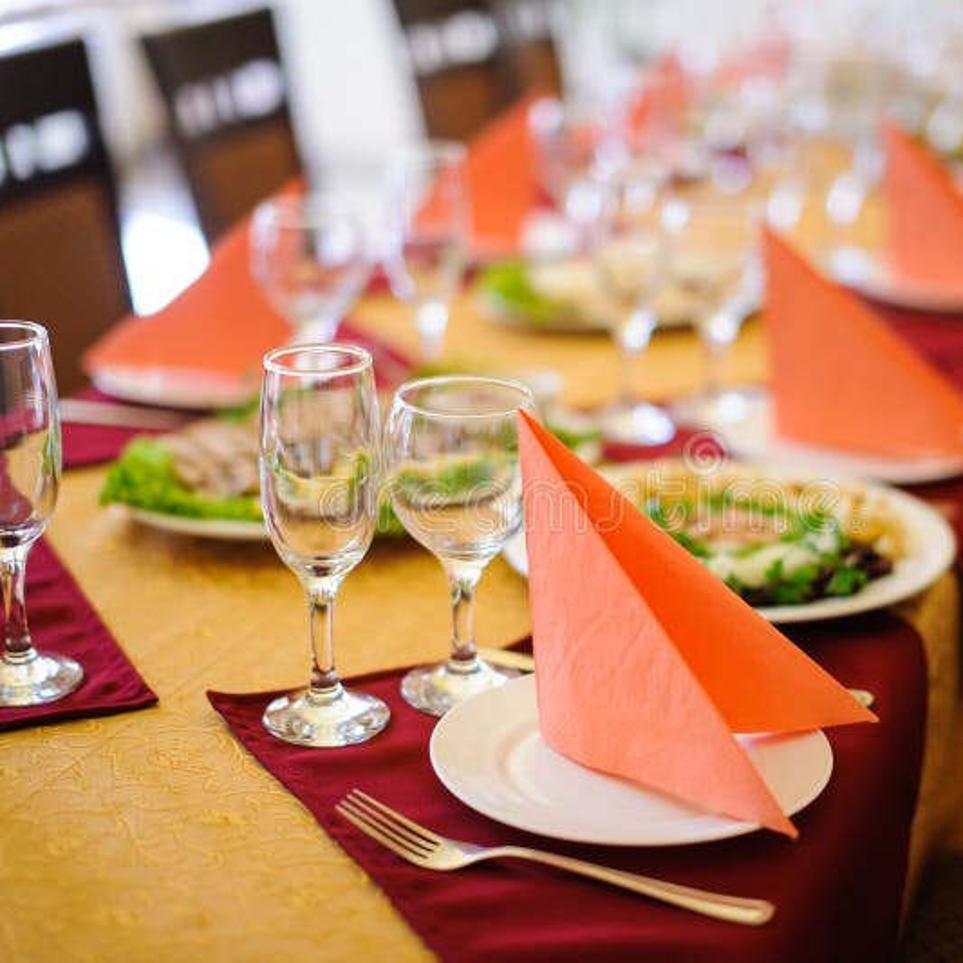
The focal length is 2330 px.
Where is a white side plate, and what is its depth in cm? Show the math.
Location: (591, 799)
Edge pixels: (432, 759), (812, 799)
Span in pixels = √((812 - 432)² + (799 - 759)²) = 382 px
Physical span ≈ 16.0 cm
Distance = focal length × physical span / span in pixels = 2330 × 16.0 / 382 = 97.6 cm
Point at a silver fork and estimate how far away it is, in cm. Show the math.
Location: (467, 855)
Edge pixels: (336, 808), (770, 916)
Span in pixels = √((770 - 336)² + (916 - 808)²) = 447 px
Physical span ≈ 18.1 cm
Distance = focal length × physical span / span in pixels = 2330 × 18.1 / 447 = 94.3 cm
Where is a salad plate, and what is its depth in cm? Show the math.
Location: (748, 564)
Edge pixels: (514, 535), (951, 560)
Span in pixels = √((951 - 514)² + (560 - 535)²) = 438 px
Physical span ≈ 22.7 cm
Distance = focal length × physical span / span in pixels = 2330 × 22.7 / 438 = 120.8 cm
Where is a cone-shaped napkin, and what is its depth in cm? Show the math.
Location: (653, 647)
Edge pixels: (519, 423), (797, 832)
Span in pixels = √((797 - 519)² + (832 - 423)²) = 495 px
Physical span ≈ 21.0 cm
Distance = focal length × physical span / span in pixels = 2330 × 21.0 / 495 = 98.8 cm
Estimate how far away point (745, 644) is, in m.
1.01
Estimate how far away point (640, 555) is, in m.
1.01
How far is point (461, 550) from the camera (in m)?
1.04
